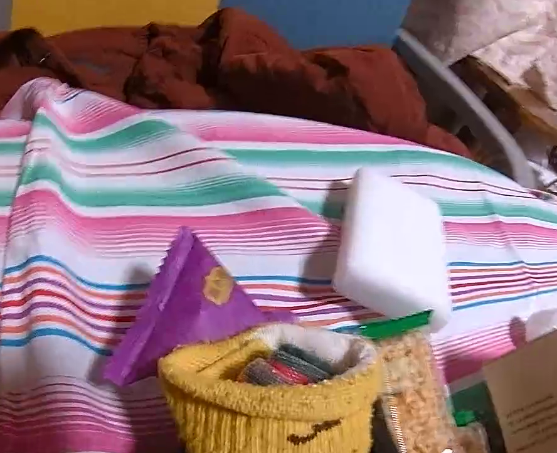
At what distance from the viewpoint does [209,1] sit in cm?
61.2

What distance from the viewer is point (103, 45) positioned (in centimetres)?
51.9

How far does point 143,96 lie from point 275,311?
16.56 inches

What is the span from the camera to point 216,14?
0.544 m

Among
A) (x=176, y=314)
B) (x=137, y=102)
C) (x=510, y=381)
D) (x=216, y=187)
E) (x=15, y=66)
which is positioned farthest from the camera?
(x=137, y=102)

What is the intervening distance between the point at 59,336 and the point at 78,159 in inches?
4.27

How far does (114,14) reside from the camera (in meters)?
0.571

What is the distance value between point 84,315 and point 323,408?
0.095 meters

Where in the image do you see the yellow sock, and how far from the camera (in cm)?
(275, 437), 7.4 cm

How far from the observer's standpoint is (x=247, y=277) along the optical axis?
0.173 meters

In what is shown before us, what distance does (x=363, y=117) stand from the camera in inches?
12.25

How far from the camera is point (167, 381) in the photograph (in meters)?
0.083

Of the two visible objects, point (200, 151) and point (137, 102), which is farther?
point (137, 102)

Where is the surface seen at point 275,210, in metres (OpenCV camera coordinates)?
(-0.001, -0.008, 0.197)

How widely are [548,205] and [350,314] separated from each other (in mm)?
331

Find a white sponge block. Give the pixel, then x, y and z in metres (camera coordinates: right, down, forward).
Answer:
(394, 249), at (0.055, 0.010, 0.179)

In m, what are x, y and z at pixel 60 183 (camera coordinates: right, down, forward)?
(-0.102, -0.026, 0.163)

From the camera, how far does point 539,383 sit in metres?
0.137

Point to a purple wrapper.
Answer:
[187,302]

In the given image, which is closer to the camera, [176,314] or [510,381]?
[176,314]
